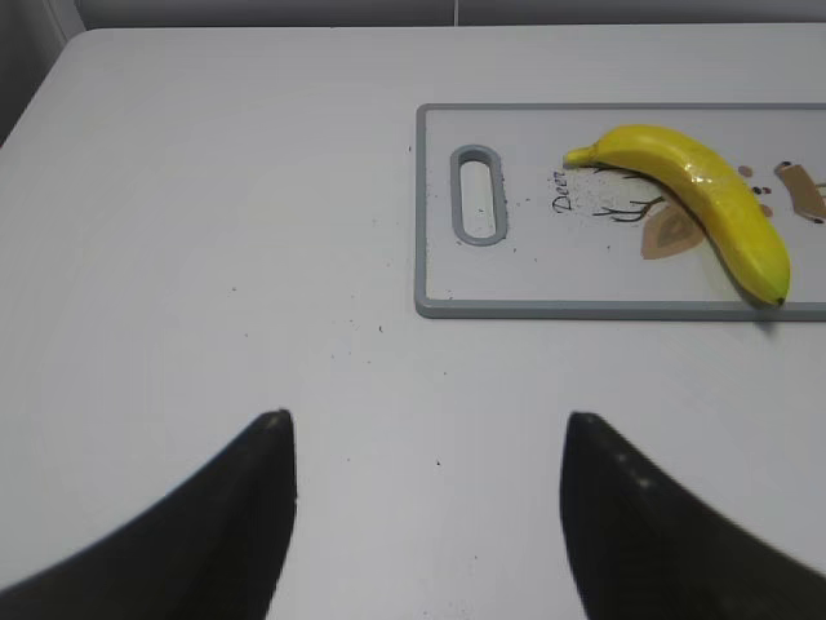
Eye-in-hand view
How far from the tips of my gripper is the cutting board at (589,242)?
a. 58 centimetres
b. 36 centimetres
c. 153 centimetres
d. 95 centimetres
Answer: b.
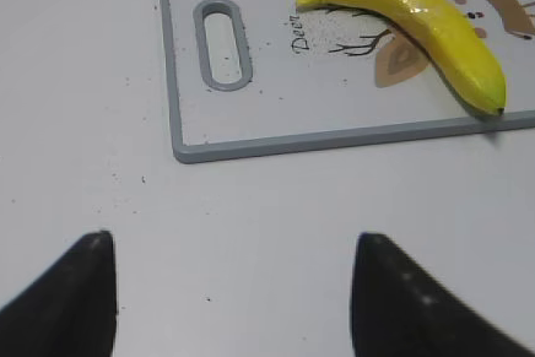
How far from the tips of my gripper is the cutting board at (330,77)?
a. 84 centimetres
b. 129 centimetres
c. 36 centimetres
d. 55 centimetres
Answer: c.
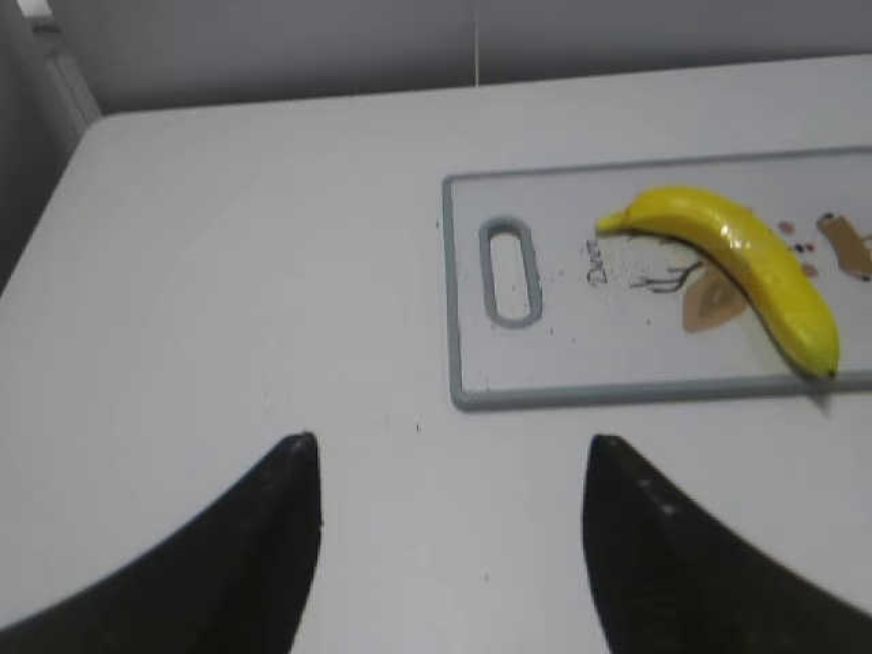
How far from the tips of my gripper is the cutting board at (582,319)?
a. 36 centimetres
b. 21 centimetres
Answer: a.
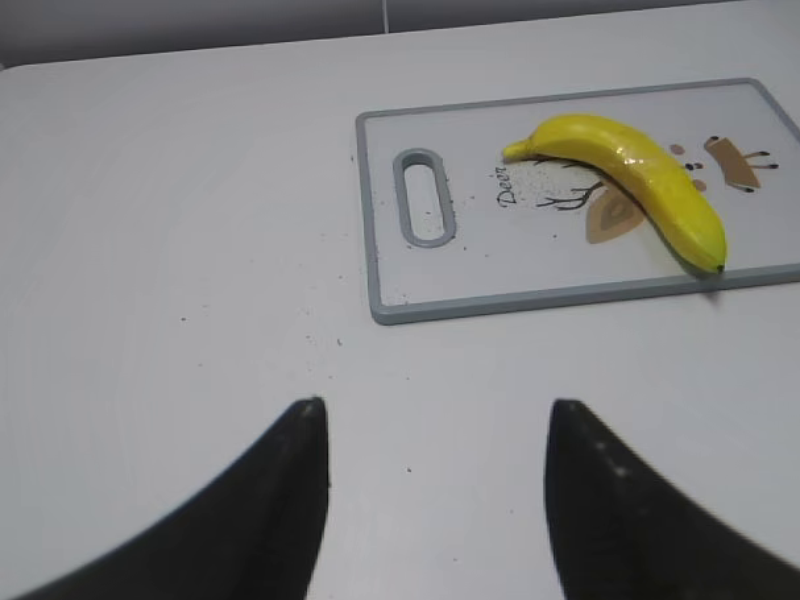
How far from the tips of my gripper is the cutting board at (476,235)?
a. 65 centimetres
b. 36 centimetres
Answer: b.
